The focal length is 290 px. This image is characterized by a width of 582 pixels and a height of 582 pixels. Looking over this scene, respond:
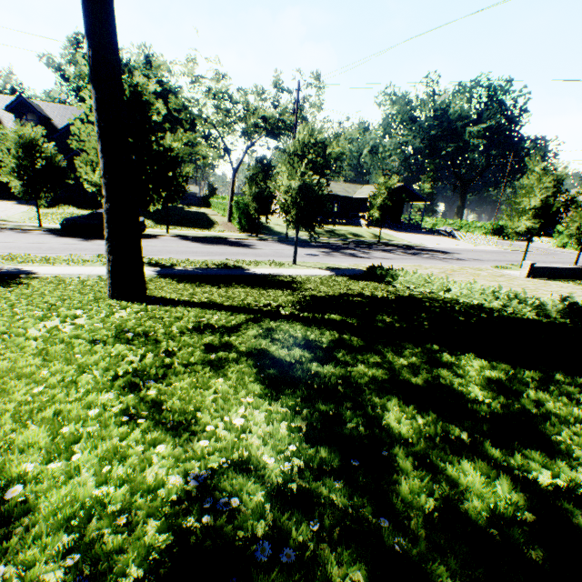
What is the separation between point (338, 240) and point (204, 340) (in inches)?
998

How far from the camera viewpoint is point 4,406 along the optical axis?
2.46 m

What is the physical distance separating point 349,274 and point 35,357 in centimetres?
1194

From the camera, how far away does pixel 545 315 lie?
6398mm

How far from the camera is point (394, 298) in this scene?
8086 mm

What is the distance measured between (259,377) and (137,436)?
1282 millimetres

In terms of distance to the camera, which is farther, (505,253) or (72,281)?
(505,253)

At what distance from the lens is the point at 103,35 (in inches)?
214

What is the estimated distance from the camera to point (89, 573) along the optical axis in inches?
54.6

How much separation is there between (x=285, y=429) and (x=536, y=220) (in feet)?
77.4

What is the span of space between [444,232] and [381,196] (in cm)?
2406

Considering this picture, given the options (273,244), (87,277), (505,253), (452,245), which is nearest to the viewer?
(87,277)

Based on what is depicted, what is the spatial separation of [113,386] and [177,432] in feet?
3.74

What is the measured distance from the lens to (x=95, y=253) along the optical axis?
14.0 metres

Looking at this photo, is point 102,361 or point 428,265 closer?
point 102,361

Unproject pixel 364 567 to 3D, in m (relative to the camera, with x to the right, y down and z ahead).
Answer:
(0.36, 1.38, 1.45)

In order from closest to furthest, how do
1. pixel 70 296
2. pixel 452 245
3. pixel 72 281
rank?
pixel 70 296
pixel 72 281
pixel 452 245

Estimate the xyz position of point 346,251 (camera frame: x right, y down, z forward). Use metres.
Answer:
(4.21, -2.98, 21.92)

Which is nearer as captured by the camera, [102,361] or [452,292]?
[102,361]

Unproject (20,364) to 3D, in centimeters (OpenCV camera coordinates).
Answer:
(-300, 81, 323)

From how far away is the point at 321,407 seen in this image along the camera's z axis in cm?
271

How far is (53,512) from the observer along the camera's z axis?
5.29 ft

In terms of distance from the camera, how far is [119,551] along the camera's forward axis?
4.79ft
